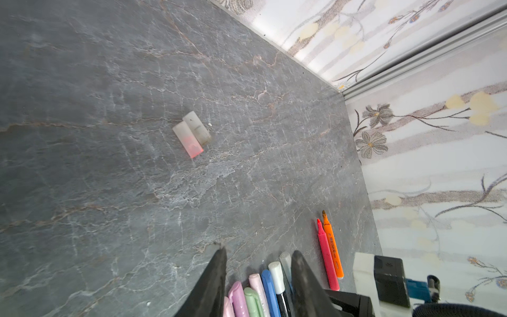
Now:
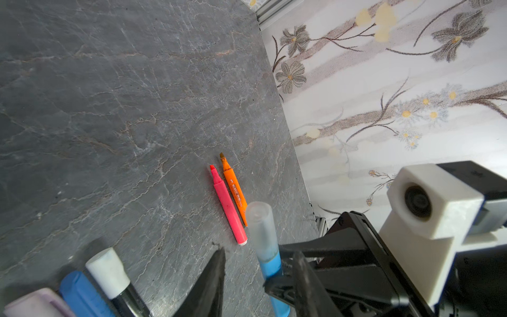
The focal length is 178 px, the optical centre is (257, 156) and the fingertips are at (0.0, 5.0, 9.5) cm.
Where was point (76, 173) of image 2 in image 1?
[266, 213]
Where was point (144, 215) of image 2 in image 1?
[286, 246]
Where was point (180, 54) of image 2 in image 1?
[304, 138]
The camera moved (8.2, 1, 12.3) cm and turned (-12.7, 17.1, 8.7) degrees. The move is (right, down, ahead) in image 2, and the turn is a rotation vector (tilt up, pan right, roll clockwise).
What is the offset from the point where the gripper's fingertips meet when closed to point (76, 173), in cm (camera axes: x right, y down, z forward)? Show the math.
Match in image 1: (266, 213)
Lens distortion: small
Corrected for the turn = (266, 213) rotated by (12.7, -17.1, -8.7) degrees = (218, 175)
Shift in x = 218 - 76 = 142 px
Pixels from centre = 218 - 257 = -39 px
Depth = (focal length · move right - pixels from centre · move ahead) / shift = (178 · 8.2 - (-39) · 12.3) / 142 = (1459.6 - (-479.7)) / 142 = 1939.3 / 142 = 13.7 cm
Right of the camera ≈ -14.1 cm
Down from the camera ≈ 1.2 cm
Offset = (right, down, depth) - fingertips = (-14.1, 1.2, 13.7) - (0.0, 5.0, 9.5) = (-14.1, -3.8, 4.2) cm
Would closing now pinch that exact spot? no
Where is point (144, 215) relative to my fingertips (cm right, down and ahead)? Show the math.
Match in image 1: (286, 246)
Lens distortion: small
Corrected for the turn = (286, 246) rotated by (12.7, -17.1, -8.7) degrees = (242, 199)
Shift in x = 242 - 144 = 98 px
Pixels from centre = 242 - 257 = -15 px
Depth = (focal length · move right - pixels from centre · move ahead) / shift = (178 · 8.2 - (-15) · 12.3) / 98 = (1459.6 - (-184.5)) / 98 = 1644.1 / 98 = 16.8 cm
Right of the camera ≈ -10.8 cm
Down from the camera ≈ 5.2 cm
Offset = (right, down, depth) - fingertips = (-10.8, 5.2, 16.8) - (0.0, 5.0, 9.5) = (-10.8, 0.2, 7.3) cm
Would closing now pinch that exact spot? no
